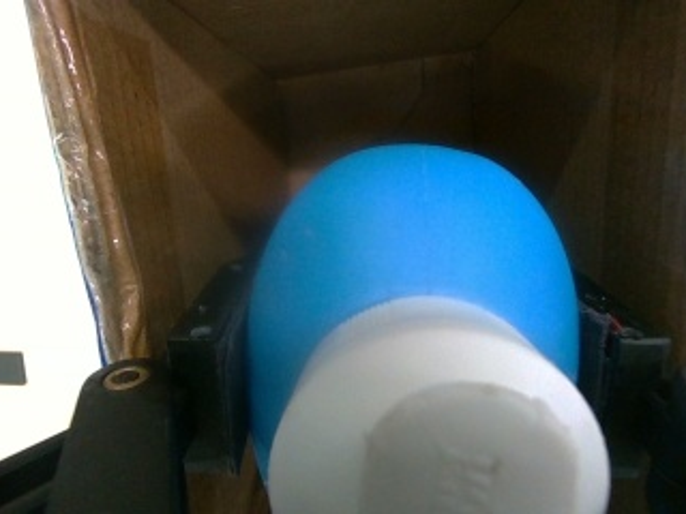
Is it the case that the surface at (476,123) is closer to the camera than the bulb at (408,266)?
No.
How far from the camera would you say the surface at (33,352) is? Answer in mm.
Approximately 280 mm.
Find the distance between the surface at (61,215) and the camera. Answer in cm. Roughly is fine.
Approximately 26 cm.
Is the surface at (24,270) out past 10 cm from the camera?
Yes.
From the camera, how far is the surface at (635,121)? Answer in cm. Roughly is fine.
Approximately 8 cm.
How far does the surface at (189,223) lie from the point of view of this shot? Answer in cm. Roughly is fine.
Approximately 9 cm.
